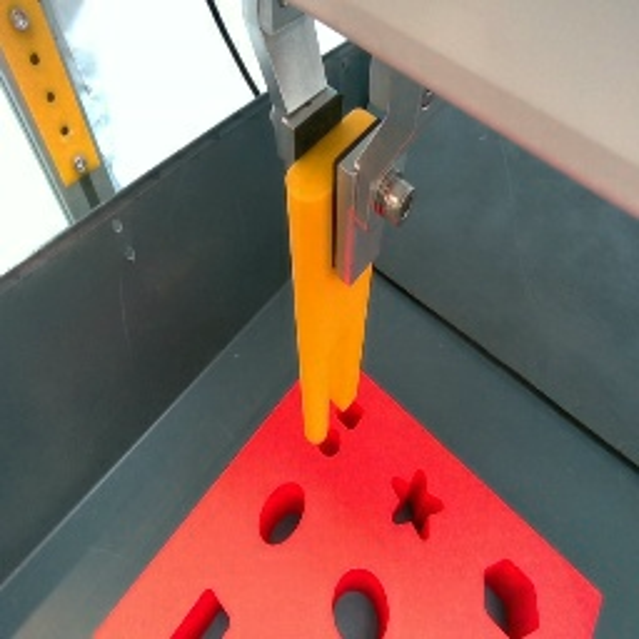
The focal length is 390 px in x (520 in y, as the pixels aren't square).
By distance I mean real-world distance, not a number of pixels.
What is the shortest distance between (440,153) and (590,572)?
1.002 ft

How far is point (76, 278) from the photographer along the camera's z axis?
11.08 inches

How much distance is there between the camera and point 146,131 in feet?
1.19

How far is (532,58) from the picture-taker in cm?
6.2

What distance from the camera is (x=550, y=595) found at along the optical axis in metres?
0.24

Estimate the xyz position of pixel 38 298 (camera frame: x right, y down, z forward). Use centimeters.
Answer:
(-18.9, -1.1, 26.6)

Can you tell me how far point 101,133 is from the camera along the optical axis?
1.110 feet

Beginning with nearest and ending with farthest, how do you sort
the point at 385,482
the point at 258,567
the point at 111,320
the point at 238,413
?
the point at 258,567
the point at 385,482
the point at 111,320
the point at 238,413

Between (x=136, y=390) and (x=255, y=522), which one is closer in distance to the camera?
(x=255, y=522)

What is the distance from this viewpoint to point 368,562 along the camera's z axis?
25.4cm

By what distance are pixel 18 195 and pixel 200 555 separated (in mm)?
256

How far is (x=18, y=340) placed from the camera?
26.3cm

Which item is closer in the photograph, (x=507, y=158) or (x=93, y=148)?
(x=93, y=148)

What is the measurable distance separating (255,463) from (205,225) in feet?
0.54

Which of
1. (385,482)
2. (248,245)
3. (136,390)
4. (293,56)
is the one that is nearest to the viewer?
(293,56)

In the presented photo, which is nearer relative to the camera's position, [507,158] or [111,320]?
[111,320]

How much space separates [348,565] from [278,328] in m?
0.20

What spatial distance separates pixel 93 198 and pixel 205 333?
13.0cm

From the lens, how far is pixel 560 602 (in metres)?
0.24

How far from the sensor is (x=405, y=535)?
0.26 meters

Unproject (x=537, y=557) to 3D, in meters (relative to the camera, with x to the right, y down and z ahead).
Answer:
(0.148, 0.118, 0.253)

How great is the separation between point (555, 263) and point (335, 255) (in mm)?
297

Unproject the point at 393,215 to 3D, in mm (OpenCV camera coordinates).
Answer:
(24, -23, 117)
